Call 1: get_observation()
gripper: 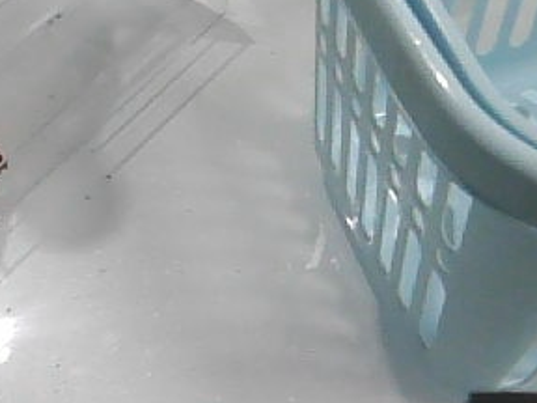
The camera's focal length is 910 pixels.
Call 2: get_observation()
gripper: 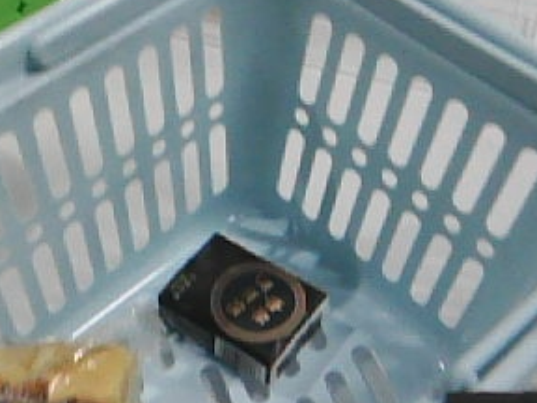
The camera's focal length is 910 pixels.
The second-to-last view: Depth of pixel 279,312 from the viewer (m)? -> Approx. 0.408 metres
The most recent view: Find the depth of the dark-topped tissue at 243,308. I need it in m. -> Approx. 0.461 metres
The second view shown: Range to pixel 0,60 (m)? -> Approx. 0.352 metres
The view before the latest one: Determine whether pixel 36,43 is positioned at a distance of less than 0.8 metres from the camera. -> Yes
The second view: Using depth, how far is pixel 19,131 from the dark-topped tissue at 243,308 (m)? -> Approx. 0.149 metres
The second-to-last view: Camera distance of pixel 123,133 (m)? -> Approx. 0.467 metres
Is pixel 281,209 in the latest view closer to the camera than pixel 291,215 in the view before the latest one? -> No
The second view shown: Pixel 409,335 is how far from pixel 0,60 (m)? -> Approx. 0.255 metres
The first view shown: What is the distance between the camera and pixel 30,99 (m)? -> Approx. 0.477 metres
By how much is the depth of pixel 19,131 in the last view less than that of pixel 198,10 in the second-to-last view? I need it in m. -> 0.150 metres
